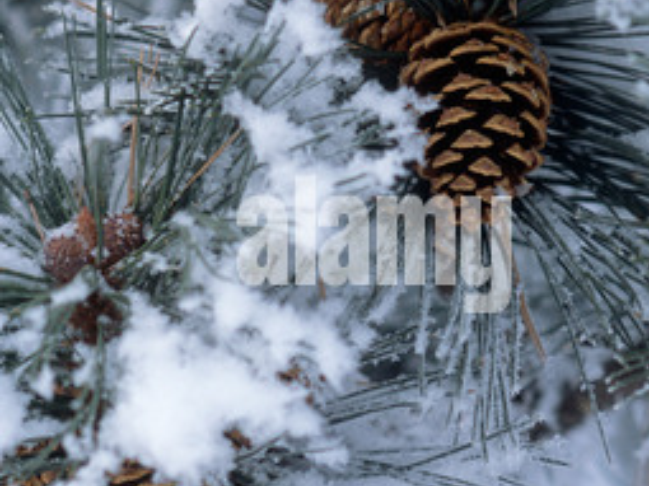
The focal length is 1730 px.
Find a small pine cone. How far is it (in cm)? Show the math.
Pixel: (479, 108)
Edge pixels: (477, 24), (487, 202)
Size in the image = sqrt((487 - 477)^2 + (202 - 24)^2) = 178 px
Actual size ≈ 7.3 cm
Depth = focal length * actual size / size in the image = 1730 * 7.3 / 178 = 70.9 cm
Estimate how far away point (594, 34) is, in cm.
74.8
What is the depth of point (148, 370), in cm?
65.0
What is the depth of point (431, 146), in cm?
71.0
